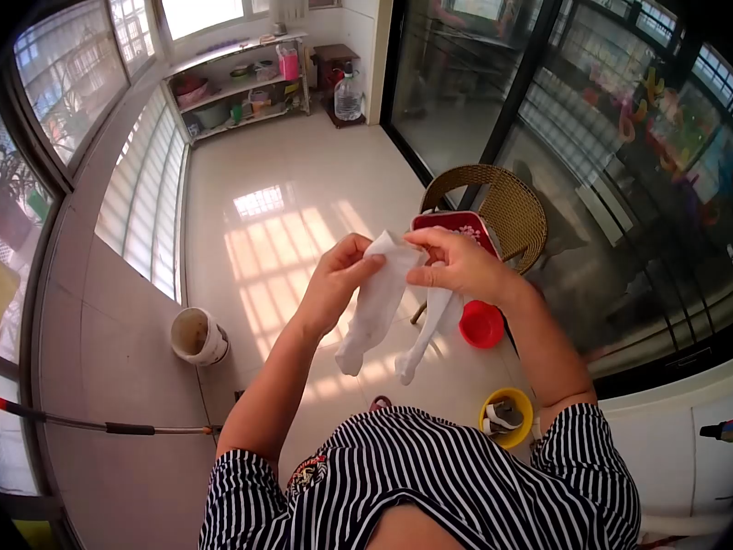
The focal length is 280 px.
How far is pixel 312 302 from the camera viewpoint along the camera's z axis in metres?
0.317

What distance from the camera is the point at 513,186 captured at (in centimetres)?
105.6

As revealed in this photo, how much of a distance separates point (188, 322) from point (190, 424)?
1.776 feet

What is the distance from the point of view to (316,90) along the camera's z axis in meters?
2.073

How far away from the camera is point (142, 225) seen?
112.0 centimetres

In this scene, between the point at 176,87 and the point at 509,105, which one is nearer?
the point at 509,105

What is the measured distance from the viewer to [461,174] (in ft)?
3.743

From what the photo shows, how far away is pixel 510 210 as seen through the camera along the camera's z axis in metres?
1.079

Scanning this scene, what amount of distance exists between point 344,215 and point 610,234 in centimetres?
204.6

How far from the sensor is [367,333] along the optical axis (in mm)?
397

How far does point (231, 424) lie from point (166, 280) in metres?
1.429

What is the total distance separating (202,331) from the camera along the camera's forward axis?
1.344 m

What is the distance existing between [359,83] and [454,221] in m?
1.469

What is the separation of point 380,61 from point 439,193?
1.225 meters

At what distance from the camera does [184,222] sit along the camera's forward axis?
1.697m

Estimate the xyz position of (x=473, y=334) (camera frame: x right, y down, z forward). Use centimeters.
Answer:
(55.5, 30.7, 135.6)

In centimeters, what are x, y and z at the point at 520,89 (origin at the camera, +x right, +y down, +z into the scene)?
(61.6, -75.8, 82.3)

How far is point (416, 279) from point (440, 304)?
2.47 inches

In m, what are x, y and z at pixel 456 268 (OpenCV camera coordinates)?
(0.099, -0.007, 0.301)
